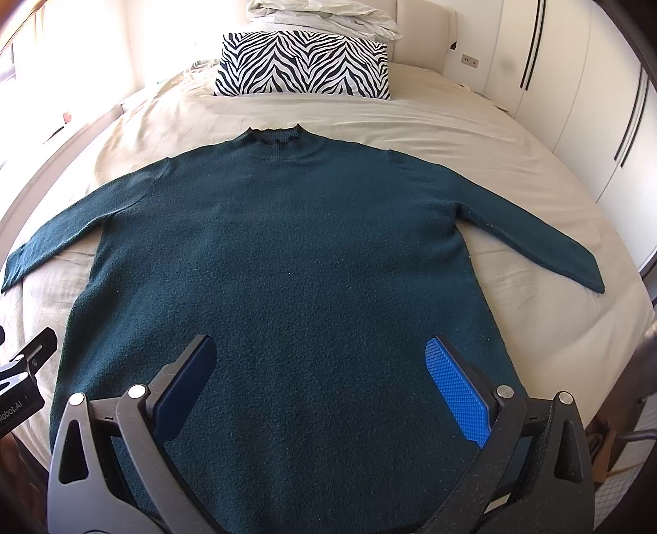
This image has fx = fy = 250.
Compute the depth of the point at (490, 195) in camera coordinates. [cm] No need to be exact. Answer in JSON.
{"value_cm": 44}
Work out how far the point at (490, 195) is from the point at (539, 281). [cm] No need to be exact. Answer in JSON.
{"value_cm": 21}
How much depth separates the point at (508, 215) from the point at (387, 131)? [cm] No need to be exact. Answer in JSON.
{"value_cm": 16}
